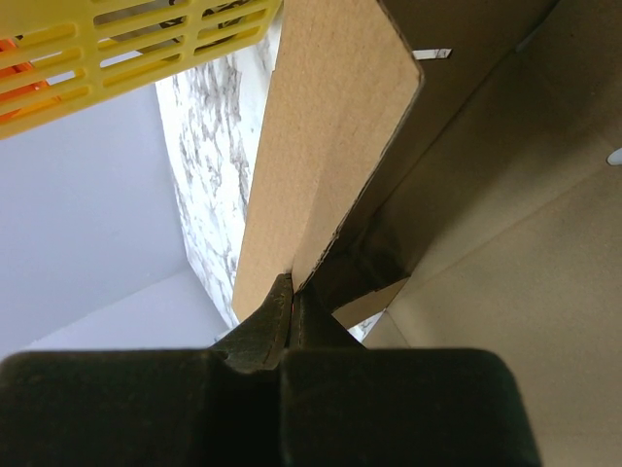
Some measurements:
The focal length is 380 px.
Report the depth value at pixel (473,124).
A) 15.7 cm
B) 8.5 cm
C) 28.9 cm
A) 15.7 cm
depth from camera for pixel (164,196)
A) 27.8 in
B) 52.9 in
A) 27.8 in
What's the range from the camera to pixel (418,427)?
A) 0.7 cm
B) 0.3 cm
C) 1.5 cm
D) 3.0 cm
D) 3.0 cm
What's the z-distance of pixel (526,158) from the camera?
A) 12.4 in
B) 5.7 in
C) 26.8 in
B) 5.7 in
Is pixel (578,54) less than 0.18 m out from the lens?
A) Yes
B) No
A) Yes
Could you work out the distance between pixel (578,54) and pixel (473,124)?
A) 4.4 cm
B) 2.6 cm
A) 4.4 cm
